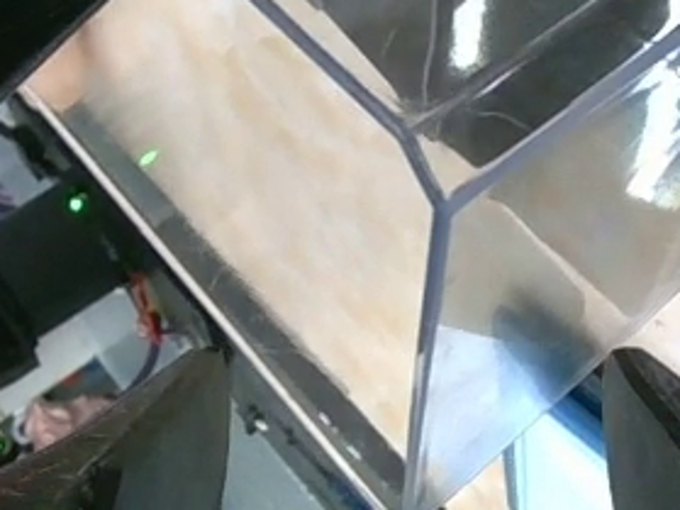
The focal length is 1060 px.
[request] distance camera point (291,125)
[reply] 28.2 cm
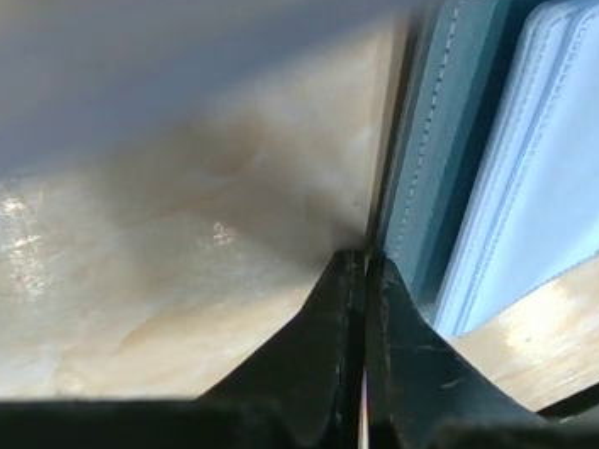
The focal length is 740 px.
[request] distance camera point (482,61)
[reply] 11.1 cm
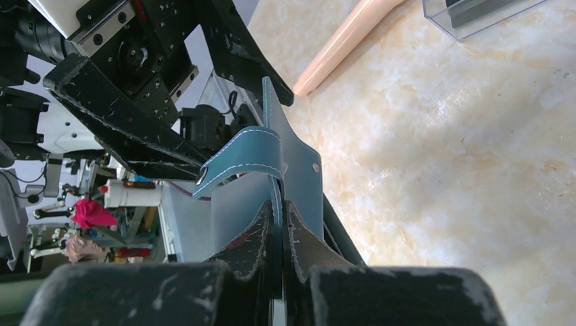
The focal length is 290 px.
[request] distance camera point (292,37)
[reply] 52.2 cm
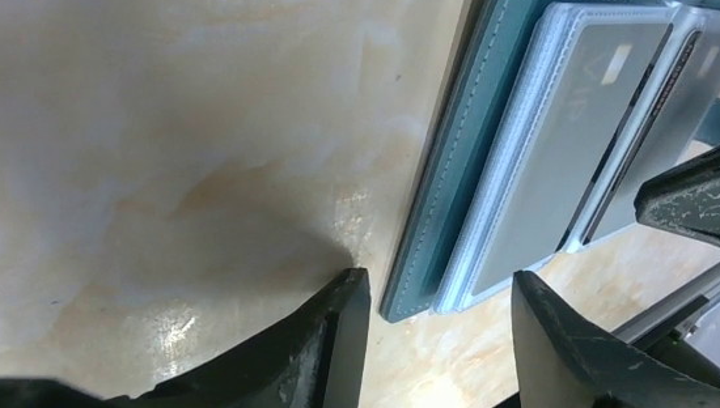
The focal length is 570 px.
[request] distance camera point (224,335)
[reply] 13.5 cm
